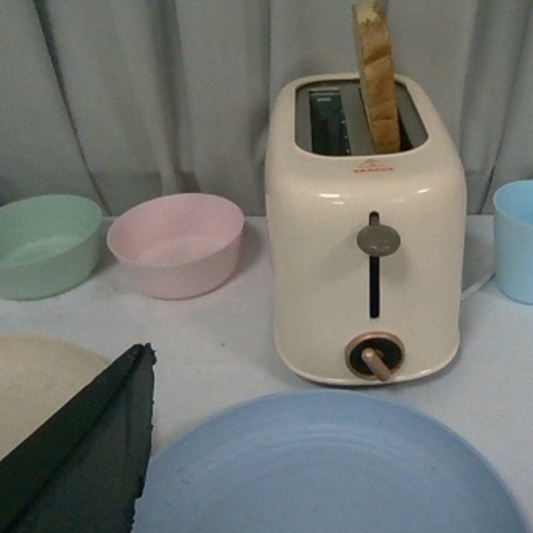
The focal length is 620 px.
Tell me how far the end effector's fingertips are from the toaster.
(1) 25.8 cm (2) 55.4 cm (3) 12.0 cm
1
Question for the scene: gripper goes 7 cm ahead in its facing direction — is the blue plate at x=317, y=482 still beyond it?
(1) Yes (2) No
1
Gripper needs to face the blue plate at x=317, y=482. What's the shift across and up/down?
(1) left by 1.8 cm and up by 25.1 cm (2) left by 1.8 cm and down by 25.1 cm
2
